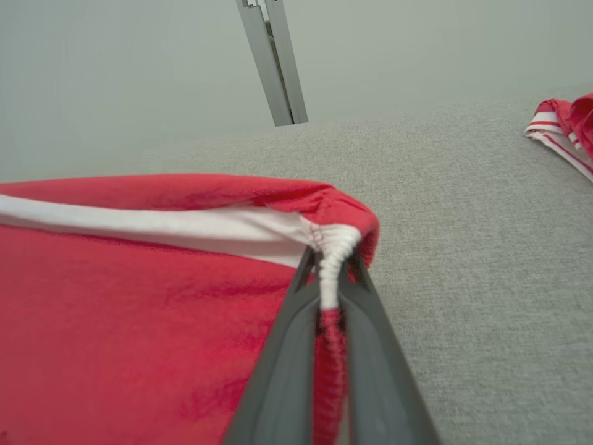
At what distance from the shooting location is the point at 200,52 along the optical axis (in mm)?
602

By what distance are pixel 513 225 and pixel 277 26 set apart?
55.4cm

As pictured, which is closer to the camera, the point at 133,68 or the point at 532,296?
the point at 532,296

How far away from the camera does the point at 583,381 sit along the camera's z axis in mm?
106

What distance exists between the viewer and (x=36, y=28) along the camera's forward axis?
615 millimetres

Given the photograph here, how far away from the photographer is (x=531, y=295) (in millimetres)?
133

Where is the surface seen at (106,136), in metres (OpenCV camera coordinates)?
(-0.462, -0.210, 0.767)

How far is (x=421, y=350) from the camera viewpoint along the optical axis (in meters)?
0.13

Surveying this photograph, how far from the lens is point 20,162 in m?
0.87

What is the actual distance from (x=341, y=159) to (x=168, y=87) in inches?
22.00

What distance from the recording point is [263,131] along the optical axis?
355mm

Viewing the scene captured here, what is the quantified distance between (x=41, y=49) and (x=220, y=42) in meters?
0.39

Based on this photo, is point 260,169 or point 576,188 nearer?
point 576,188

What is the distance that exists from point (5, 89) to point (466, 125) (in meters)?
0.97

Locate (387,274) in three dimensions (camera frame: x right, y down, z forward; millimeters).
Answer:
(49, 28, 159)

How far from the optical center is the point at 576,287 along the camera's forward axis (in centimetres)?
13.1

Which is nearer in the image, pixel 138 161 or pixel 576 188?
pixel 576 188
